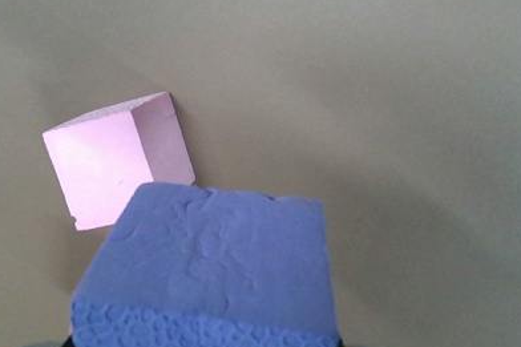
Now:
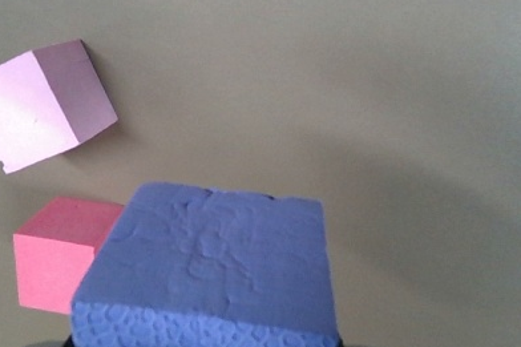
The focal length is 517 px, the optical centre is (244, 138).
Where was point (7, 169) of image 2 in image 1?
[79, 226]
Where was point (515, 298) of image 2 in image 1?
out of view
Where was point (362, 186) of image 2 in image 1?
[446, 286]
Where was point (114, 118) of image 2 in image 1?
[192, 178]
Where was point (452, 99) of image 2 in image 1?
out of view
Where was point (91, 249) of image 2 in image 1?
hidden
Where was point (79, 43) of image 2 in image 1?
[167, 96]
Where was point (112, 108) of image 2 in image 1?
[191, 167]
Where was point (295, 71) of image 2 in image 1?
[397, 159]
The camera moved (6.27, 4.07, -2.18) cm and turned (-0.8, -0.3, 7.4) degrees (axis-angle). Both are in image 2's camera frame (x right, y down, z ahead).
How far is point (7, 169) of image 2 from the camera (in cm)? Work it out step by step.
Match in image 1: (79, 226)
Lens distortion: small
With the camera's turn undone = (79, 226) rotated by (0.8, 0.3, -7.4) degrees = (95, 239)
Disparity in x = 95 - 7 = 88 px
Pixels from centre = 95 - 244 = -149 px
Depth = (focal length × move right - pixels from centre × move ahead) / disparity = (517 × 6.27 - (-149) × (-2.18)) / 88 = (3241.59 - 324.82) / 88 = 2916.77 / 88 = 33.1 cm
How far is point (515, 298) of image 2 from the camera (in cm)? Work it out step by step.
Match in image 1: out of view, so can't triangulate
Estimated depth ≈ 36.2 cm
